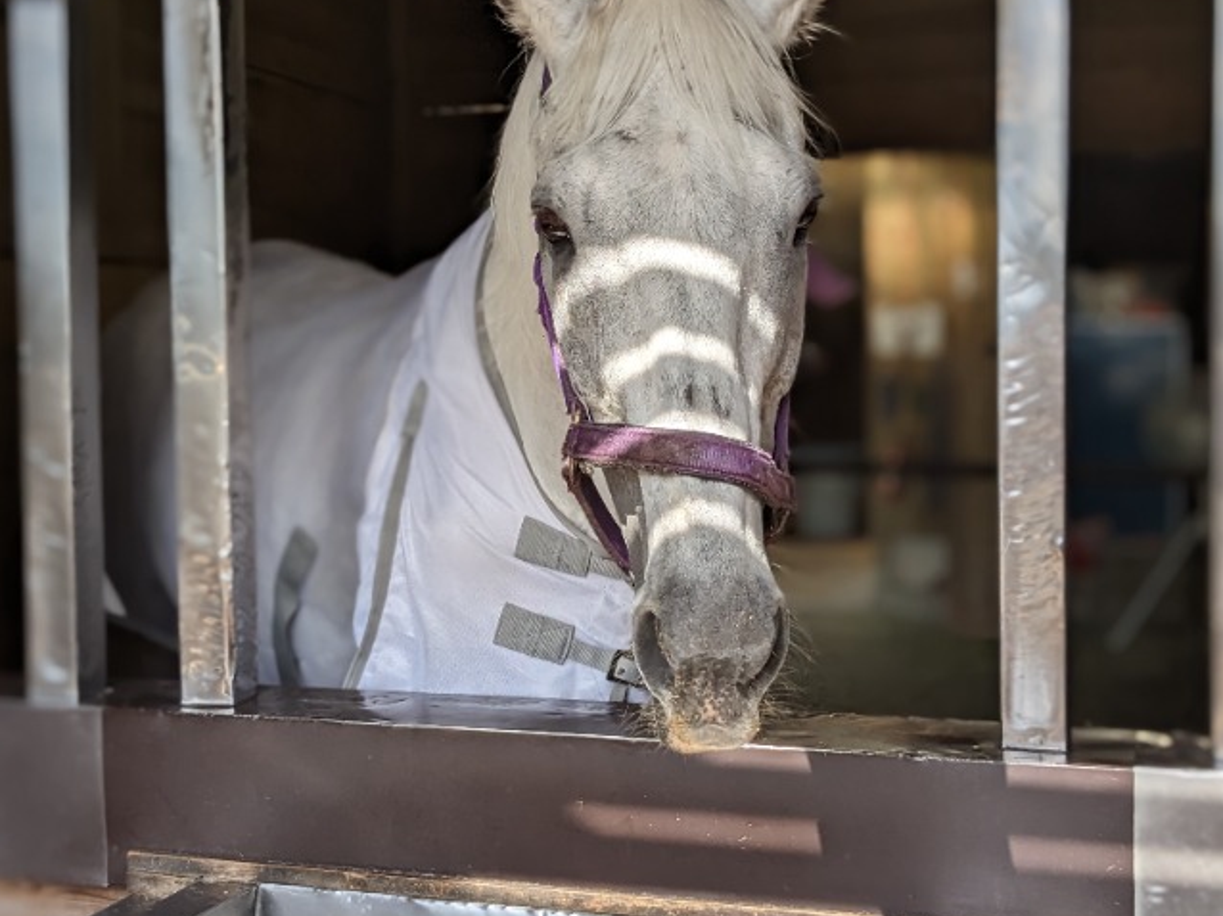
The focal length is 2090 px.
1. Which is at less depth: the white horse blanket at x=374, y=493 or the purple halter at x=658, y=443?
the purple halter
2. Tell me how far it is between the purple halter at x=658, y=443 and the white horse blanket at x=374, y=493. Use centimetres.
approximately 59.8 cm
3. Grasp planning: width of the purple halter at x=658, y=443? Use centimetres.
approximately 19.4 cm
